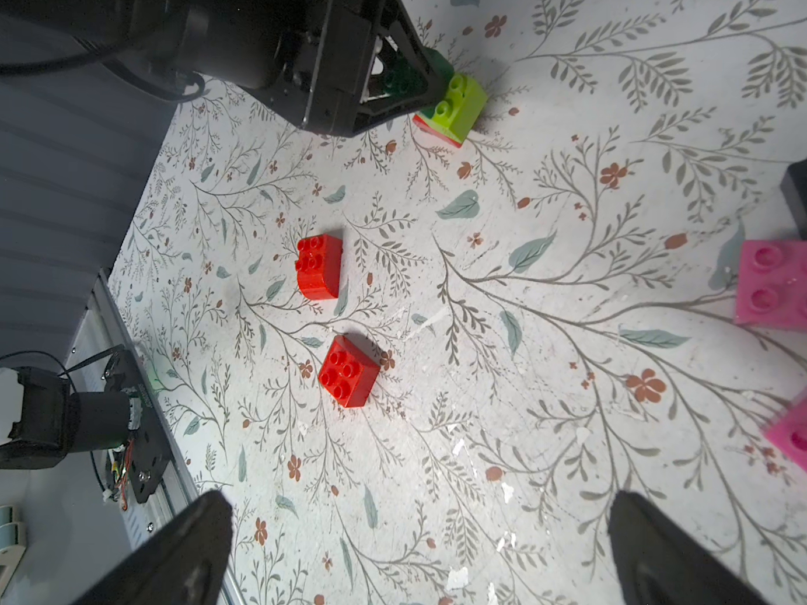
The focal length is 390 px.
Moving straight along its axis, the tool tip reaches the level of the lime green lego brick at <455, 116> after 20.2 centimetres.
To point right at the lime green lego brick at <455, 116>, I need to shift 1.7 centimetres right and 7.0 centimetres up.
